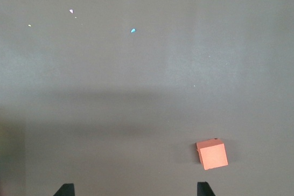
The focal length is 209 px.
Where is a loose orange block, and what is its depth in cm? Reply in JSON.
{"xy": [212, 154], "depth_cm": 52.9}
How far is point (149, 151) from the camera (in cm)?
60.0
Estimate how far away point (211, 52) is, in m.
0.55
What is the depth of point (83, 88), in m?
0.59
